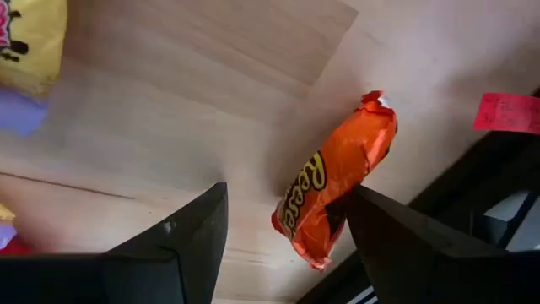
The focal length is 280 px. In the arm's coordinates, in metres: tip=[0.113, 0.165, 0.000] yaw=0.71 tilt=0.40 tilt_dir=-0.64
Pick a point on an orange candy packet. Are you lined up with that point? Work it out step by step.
Orange candy packet: pixel (308, 215)
Where the gripper would land: (295, 197)
Error right in the picture ~ 0.002 m
Error up in the picture ~ 0.006 m (measured parallel to the ground, though from here the point appears below the landing spot)
Picture right, in the arm's axes = (cos(yaw), sin(yaw)) = (cos(0.71), sin(0.71)) = (0.758, 0.652)
Picture up, in the arm's axes = (-sin(yaw), cos(yaw)) = (-0.652, 0.758)
Move = error right * picture right + error up * picture up = 0.002 * (0.758, 0.652) + 0.006 * (-0.652, 0.758) = (-0.002, 0.006) m
Goal = tip + move = (0.113, 0.165) + (-0.002, 0.006) = (0.111, 0.171) m
Length of the move = sqrt((-0.002)**2 + 0.006**2) = 0.006 m
Lined up (within 0.02 m)? 0.006 < 0.02, so yes
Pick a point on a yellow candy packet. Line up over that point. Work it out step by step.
Yellow candy packet: pixel (32, 18)
Where the gripper would land: (295, 197)
Error right in the picture ~ -0.060 m
Error up in the picture ~ 0.070 m
Picture right, in the arm's axes = (cos(yaw), sin(yaw)) = (cos(0.71), sin(0.71)) = (0.758, 0.652)
Picture up, in the arm's axes = (-sin(yaw), cos(yaw)) = (-0.652, 0.758)
Move = error right * picture right + error up * picture up = -0.060 * (0.758, 0.652) + 0.070 * (-0.652, 0.758) = (-0.091, 0.014) m
Goal = tip + move = (0.113, 0.165) + (-0.091, 0.014) = (0.022, 0.179) m
Length of the move = sqrt((-0.091)**2 + 0.014**2) = 0.092 m
Already lined up (within 0.02 m)? 0.092 >= 0.02, so no
